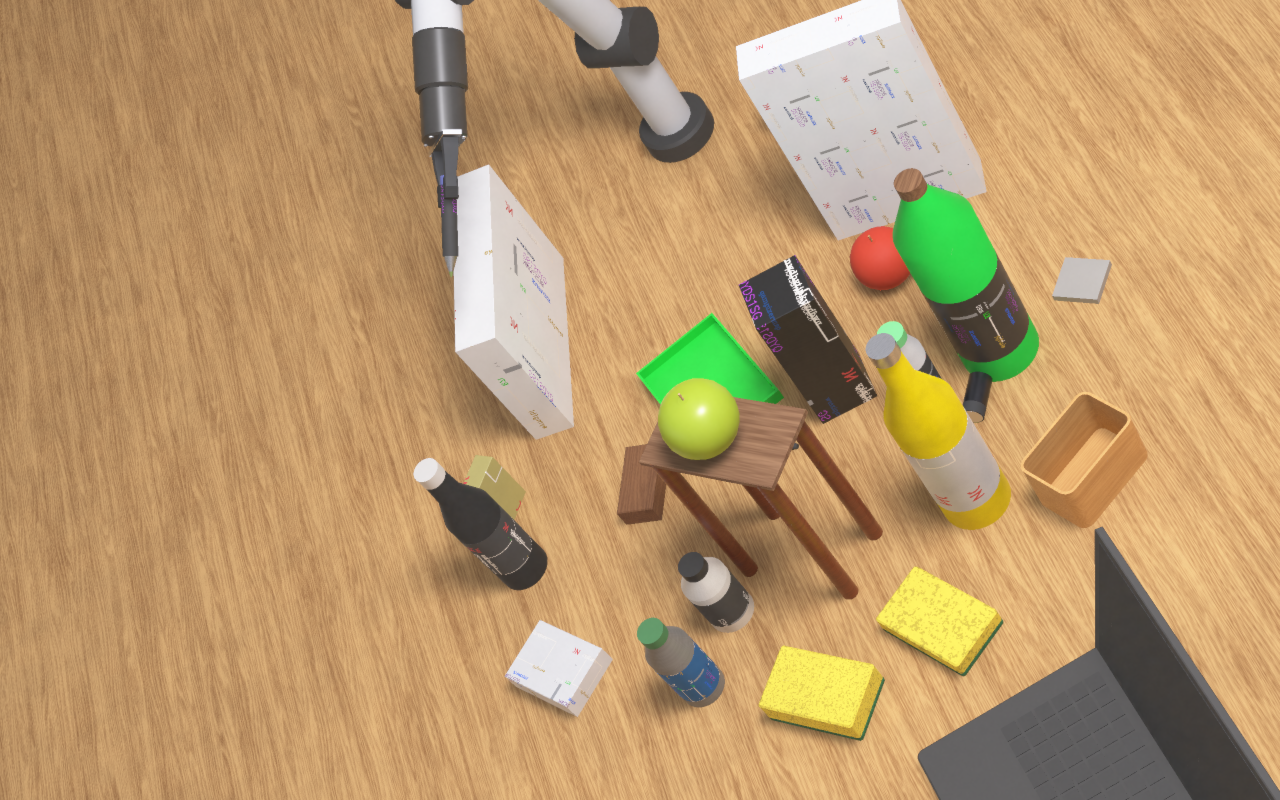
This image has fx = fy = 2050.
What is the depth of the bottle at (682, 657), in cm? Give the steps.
Actual size ≈ 5.0 cm
Endpoints: (662, 678), (696, 644)
Size in pixels = √((696 - 662)² + (678 - 644)²) = 48 px
Distance from the camera = focal length × actual size / size in pixels = 2050 × 5.0 / 48 = 213.5 cm
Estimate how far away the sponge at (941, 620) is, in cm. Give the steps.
Actual size ≈ 11.4 cm
Endpoints: (894, 593), (985, 646)
Size in pixels = √((985 - 894)² + (646 - 593)²) = 105 px
Distance from the camera = focal length × actual size / size in pixels = 2050 × 11.4 / 105 = 222.6 cm
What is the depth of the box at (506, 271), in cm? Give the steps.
Actual size ≈ 30.0 cm
Endpoints: (501, 180), (516, 418)
Size in pixels = √((516 - 501)² + (418 - 180)²) = 238 px
Distance from the camera = focal length × actual size / size in pixels = 2050 × 30.0 / 238 = 258.4 cm
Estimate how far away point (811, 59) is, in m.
2.216
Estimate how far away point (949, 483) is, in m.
2.091
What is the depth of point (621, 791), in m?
2.184
